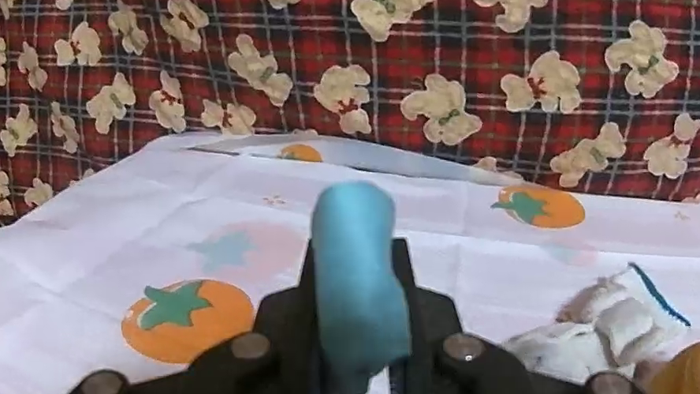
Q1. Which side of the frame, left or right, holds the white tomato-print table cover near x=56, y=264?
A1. left

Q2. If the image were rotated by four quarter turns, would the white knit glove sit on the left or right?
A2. right

